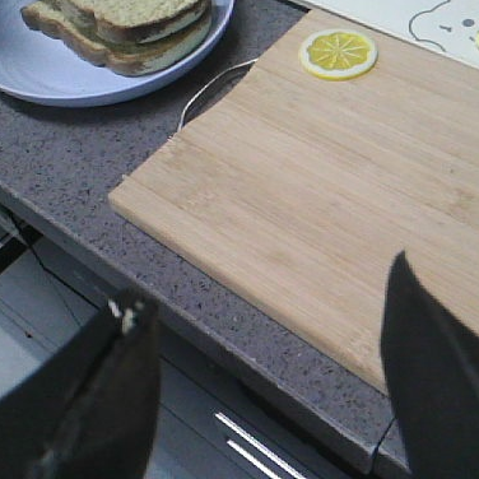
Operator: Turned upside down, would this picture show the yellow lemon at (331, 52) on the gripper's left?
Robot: yes
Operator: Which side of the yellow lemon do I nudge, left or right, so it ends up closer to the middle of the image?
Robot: right
